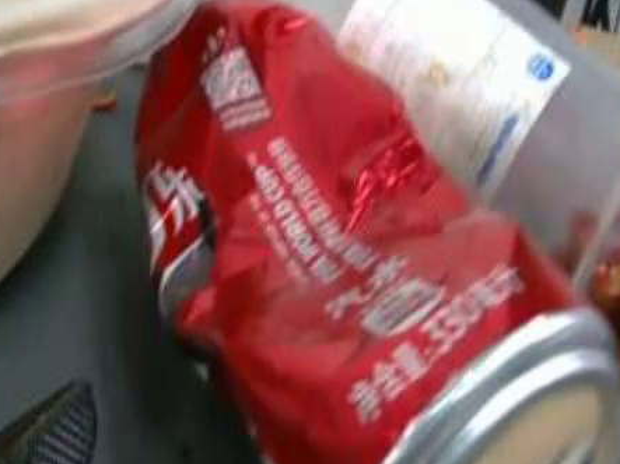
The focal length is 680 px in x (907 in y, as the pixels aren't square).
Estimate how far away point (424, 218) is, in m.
0.122
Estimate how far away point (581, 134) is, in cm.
17.4
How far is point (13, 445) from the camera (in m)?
0.093
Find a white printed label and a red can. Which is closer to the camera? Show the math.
White printed label: pixel (473, 76), depth ~ 18.2 cm
Red can: pixel (423, 376), depth ~ 8.7 cm
Comparison: 8.7 < 18.2
Answer: red can
